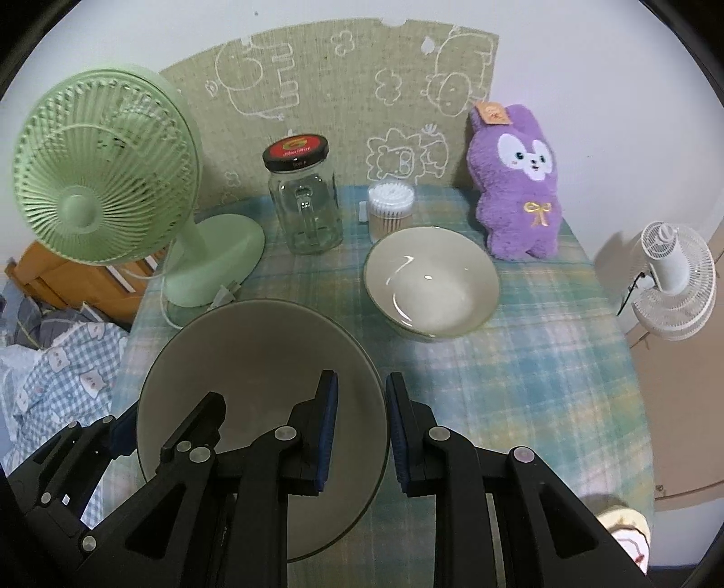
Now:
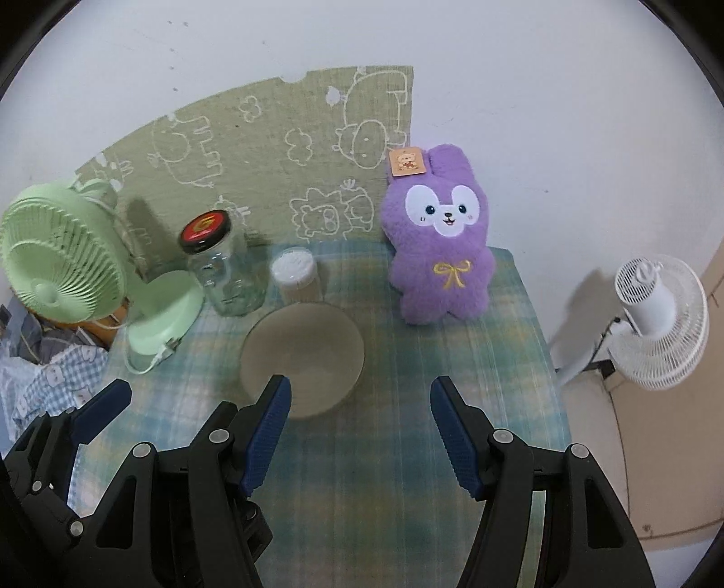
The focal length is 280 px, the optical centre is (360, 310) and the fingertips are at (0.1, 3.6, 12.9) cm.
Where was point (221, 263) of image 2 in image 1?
[316, 186]
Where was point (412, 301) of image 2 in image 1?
[504, 237]
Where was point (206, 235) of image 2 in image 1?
[301, 154]
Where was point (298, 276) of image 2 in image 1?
[403, 205]
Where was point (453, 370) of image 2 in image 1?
[543, 301]
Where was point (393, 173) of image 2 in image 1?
[484, 120]
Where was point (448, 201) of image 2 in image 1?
[531, 150]
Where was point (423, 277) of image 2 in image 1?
[515, 214]
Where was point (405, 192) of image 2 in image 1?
[496, 138]
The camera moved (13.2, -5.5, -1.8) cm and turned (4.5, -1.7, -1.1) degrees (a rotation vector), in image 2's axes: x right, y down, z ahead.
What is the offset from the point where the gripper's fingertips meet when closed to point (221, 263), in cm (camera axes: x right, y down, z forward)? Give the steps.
Same point in image 1: (316, 186)
Lens distortion: too large to triangulate
Depth by eye: about 30.0 cm
Right of the camera: about -16.5 cm
Down from the camera: about -5.5 cm
Offset = (right, down, depth) - fingertips = (-16.5, -5.5, 30.0) - (0.1, 3.6, 12.9) = (-16.6, -9.1, 17.1) cm
If I closed now, would that point be between the fingertips? no
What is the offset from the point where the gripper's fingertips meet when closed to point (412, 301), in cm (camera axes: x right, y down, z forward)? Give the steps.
Same point in image 1: (504, 237)
Lens distortion: too large to triangulate
Depth by eye: about 33.2 cm
Right of the camera: about 6.3 cm
Down from the camera: about -1.0 cm
Offset = (right, down, depth) - fingertips = (6.3, -1.0, 33.2) - (0.1, 3.6, 12.9) = (6.2, -4.6, 20.3) cm
If I closed now, would that point be between the fingertips? no
